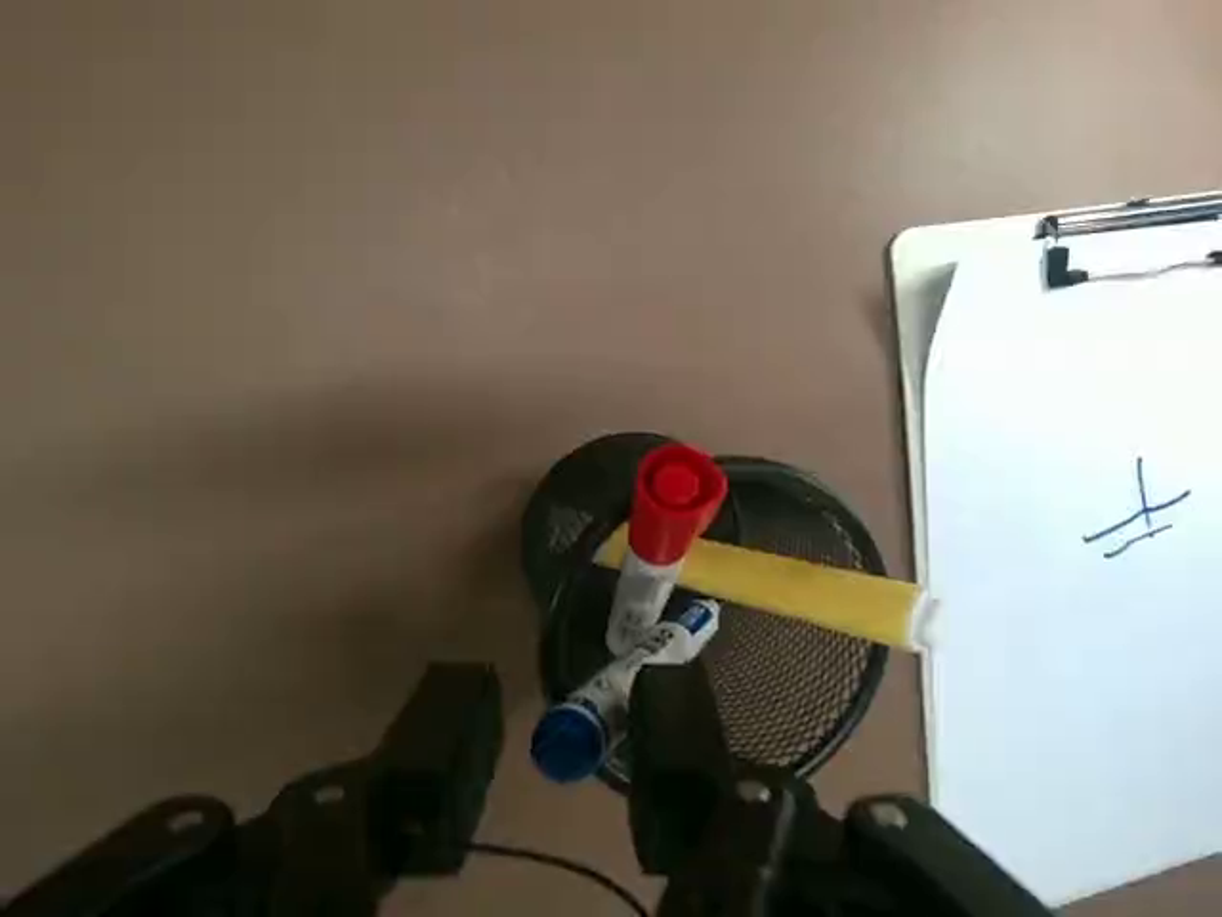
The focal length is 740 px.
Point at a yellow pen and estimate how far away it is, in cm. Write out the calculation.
Position in the image: (783, 587)
Edges: (803, 620), (815, 564)
Size in pixels = sqrt((815 - 803)^2 + (620 - 564)^2) = 57 px
Real size: about 1.4 cm
Depth = focal length * real size / size in pixels = 740 * 1.4 / 57 = 18.2 cm
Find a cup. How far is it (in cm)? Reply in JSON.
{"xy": [812, 660], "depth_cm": 20.8}
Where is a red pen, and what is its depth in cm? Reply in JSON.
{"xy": [659, 522], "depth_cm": 14.7}
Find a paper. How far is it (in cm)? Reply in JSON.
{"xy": [1070, 633], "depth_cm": 31.8}
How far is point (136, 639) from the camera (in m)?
0.238
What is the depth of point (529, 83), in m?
0.241
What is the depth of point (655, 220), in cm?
25.6
